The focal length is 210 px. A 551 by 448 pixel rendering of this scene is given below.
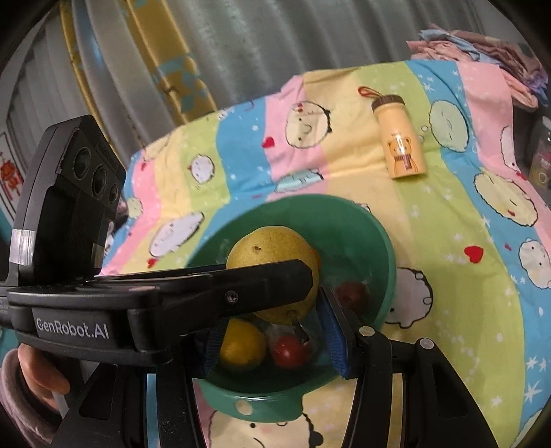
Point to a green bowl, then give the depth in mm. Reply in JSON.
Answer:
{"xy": [379, 234], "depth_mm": 151}

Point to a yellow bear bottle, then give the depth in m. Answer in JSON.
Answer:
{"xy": [399, 144], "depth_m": 0.266}

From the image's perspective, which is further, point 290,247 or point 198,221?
point 198,221

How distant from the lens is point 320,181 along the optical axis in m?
0.400

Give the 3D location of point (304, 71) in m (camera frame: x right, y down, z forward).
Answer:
(0.116, -0.620, 0.623)

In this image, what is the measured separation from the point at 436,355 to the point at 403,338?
0.371ft

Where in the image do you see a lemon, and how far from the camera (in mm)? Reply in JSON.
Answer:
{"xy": [241, 345], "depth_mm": 161}

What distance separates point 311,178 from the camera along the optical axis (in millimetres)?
432

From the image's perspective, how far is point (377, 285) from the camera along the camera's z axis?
16.9 centimetres

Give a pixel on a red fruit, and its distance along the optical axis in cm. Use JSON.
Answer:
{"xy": [289, 352], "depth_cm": 16.1}

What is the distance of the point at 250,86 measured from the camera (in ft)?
2.292

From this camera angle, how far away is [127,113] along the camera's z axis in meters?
0.767

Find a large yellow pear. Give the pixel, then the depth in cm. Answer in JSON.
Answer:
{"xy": [269, 244], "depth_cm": 10.6}

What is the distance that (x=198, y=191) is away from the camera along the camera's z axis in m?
0.526

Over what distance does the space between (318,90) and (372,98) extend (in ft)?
0.344

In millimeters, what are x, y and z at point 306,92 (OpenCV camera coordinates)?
(63, -271, 335)

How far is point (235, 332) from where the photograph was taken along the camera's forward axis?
6.70 inches

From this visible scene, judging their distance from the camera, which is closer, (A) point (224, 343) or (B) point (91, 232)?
(B) point (91, 232)

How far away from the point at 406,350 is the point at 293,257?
0.230ft

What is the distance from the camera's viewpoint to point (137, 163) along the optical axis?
0.586 meters

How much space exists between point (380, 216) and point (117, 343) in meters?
0.296

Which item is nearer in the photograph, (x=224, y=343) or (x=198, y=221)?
(x=224, y=343)
